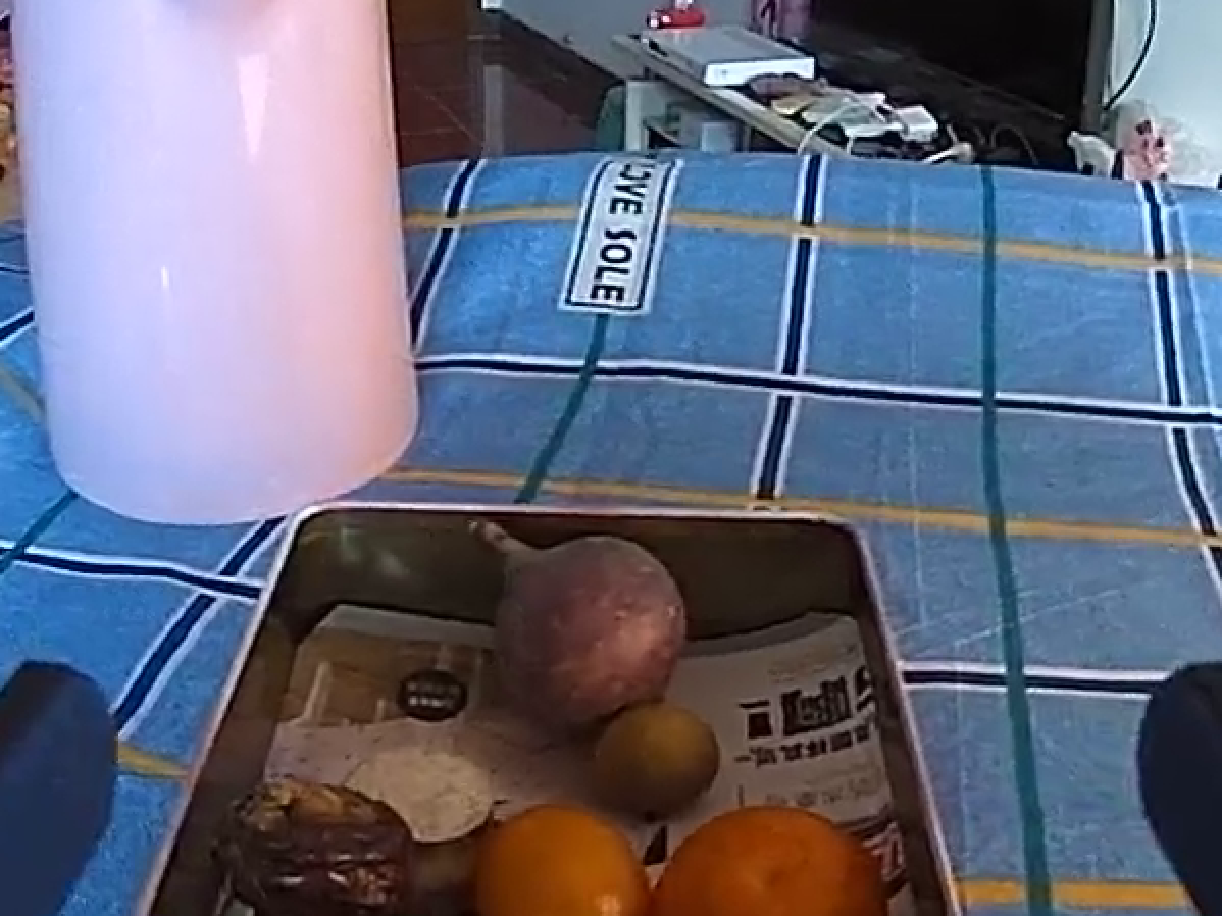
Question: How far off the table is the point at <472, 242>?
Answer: 0.028 m.

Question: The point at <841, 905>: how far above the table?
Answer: 0.035 m.

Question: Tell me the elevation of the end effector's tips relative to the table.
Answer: 0.143 m.

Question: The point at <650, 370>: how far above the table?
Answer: 0.000 m.

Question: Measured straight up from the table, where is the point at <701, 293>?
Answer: 0.021 m.

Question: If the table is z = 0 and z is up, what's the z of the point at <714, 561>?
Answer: 0.032 m.

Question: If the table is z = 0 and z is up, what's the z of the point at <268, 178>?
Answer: 0.109 m.

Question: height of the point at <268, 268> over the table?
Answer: 0.080 m.

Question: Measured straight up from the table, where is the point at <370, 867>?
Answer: 0.047 m.

